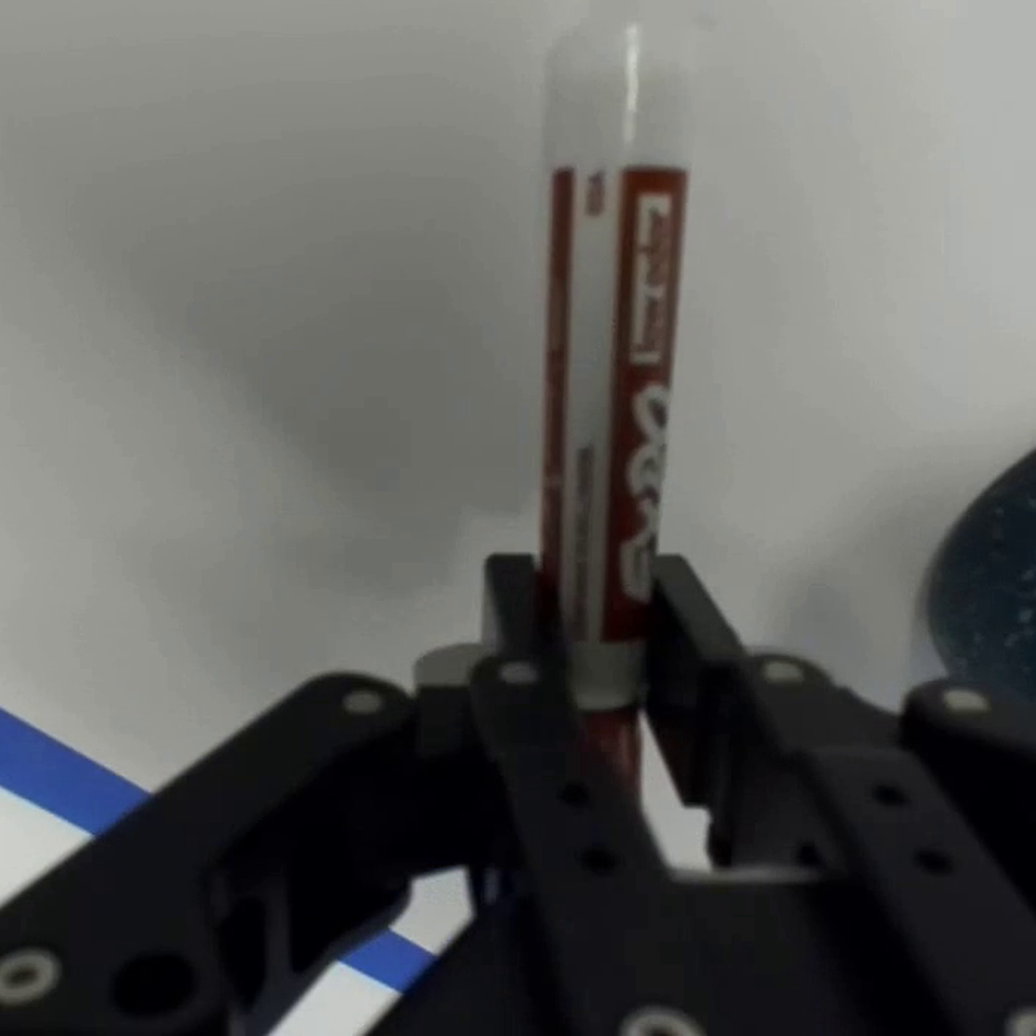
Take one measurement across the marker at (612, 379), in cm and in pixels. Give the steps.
Actual size ≈ 1.6 cm
Endpoints: (545, 375), (669, 383)
Size in pixels = √((669 − 545)² + (383 − 375)²) = 124 px
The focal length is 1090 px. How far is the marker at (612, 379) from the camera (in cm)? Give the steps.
Depth = focal length × actual size ÷ size in pixels = 1090 × 1.6 ÷ 124 = 14.1 cm
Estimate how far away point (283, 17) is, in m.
0.138
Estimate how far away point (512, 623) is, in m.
0.143
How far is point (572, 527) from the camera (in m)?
0.149
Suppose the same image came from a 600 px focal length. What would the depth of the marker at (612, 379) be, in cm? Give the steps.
Depth = focal length × actual size ÷ size in pixels = 600 × 1.6 ÷ 124 = 7.7 cm
